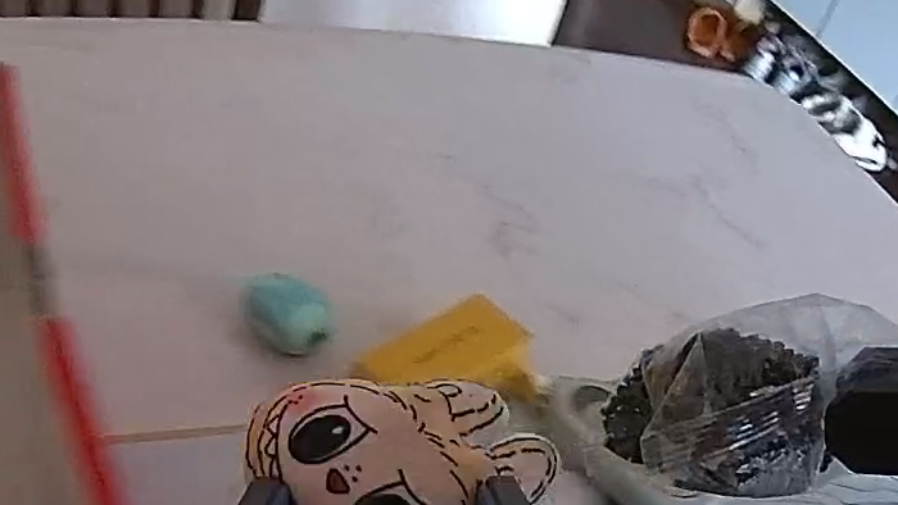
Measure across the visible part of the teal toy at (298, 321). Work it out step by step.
Real size ≈ 3.9 cm
Opposite edges: (242, 293), (330, 337)
Apparent size = √((330 − 242)² + (337 − 293)²) = 98 px
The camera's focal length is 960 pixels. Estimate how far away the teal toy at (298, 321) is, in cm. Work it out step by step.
Distance from the camera = focal length × real size / apparent size = 960 × 3.9 / 98 = 38.2 cm
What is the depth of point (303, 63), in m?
0.554
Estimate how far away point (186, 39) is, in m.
0.547
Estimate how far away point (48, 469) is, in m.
0.315
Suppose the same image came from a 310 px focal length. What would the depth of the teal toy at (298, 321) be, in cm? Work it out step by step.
Distance from the camera = focal length × real size / apparent size = 310 × 3.9 / 98 = 12.3 cm
